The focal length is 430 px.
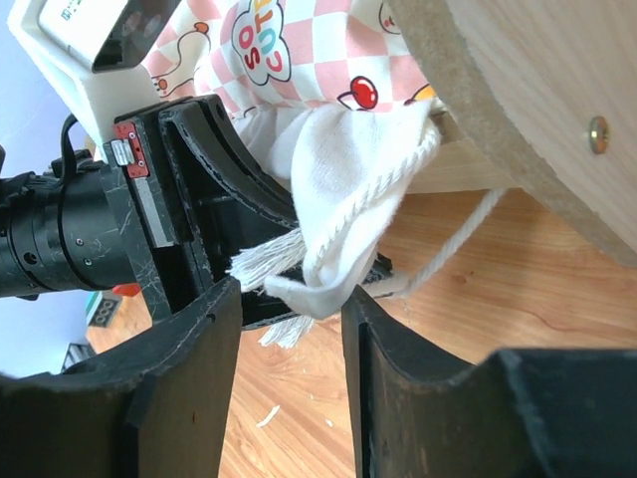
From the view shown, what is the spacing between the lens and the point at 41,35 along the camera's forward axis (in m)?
0.139

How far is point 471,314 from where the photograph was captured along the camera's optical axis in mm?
255

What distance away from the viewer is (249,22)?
0.188 m

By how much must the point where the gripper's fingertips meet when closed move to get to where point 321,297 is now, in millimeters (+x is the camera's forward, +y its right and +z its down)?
(8, 11, 4)

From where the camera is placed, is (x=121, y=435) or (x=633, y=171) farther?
(x=633, y=171)

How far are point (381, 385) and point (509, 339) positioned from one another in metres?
0.177

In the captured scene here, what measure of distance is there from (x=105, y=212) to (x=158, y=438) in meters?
0.122

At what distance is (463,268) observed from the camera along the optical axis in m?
0.266

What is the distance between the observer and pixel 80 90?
142 millimetres

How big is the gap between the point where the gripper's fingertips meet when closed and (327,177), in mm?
46

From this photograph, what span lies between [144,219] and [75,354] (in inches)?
30.26

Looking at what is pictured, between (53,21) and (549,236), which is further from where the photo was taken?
(549,236)

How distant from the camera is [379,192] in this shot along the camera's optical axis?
0.151m

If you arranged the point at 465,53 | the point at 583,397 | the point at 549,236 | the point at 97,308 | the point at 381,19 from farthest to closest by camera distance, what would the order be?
the point at 97,308, the point at 549,236, the point at 381,19, the point at 465,53, the point at 583,397

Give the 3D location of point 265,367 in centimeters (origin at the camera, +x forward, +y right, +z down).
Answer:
(37.8, -4.7, 11.4)

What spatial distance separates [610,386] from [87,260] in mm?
188

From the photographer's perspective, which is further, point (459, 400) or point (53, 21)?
point (53, 21)

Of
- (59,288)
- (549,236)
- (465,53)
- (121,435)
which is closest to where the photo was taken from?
(121,435)

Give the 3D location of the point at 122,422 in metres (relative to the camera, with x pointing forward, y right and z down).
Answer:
(0.063, -0.029, 0.027)

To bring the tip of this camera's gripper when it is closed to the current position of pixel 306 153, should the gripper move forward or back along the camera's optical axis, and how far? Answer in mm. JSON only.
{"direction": "forward", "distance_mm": 22}

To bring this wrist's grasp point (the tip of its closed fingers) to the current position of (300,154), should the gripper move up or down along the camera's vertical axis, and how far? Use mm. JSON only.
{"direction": "up", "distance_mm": 51}

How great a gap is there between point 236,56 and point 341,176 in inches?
3.50

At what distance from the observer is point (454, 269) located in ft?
0.888

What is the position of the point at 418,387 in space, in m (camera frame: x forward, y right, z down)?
(0.058, 0.013, 0.020)

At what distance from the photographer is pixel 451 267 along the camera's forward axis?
0.272 m

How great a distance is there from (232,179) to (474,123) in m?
0.097

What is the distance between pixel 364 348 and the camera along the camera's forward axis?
106 mm
